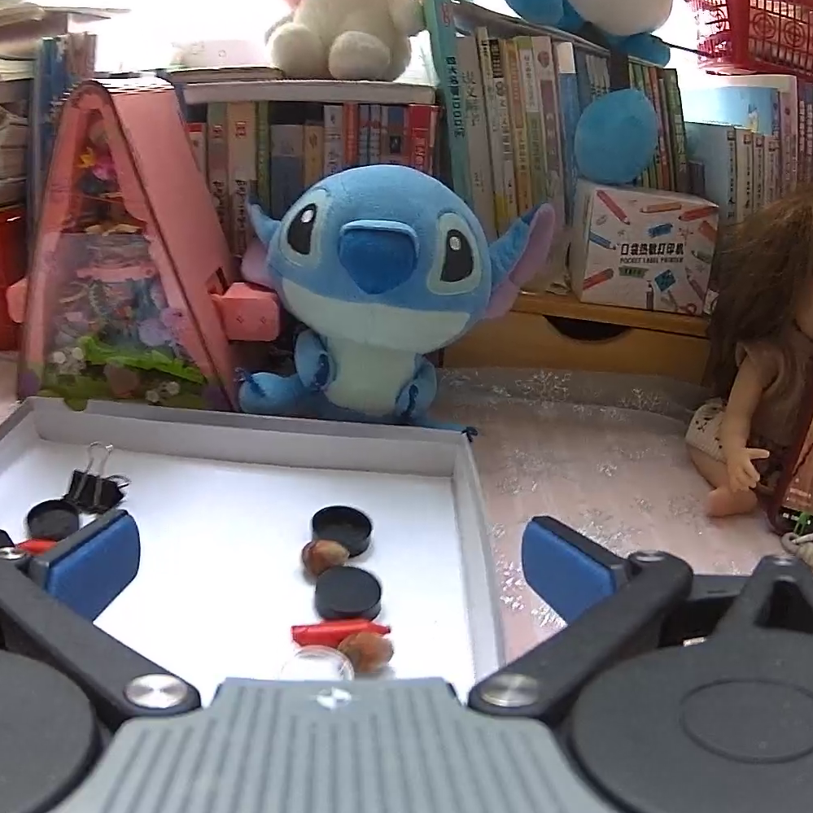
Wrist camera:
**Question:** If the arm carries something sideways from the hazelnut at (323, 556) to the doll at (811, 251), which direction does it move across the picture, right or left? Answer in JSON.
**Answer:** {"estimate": "right"}

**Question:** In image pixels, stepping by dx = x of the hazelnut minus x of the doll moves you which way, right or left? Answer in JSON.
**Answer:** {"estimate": "left"}

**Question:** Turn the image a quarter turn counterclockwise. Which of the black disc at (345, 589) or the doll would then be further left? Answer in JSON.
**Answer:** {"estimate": "the doll"}

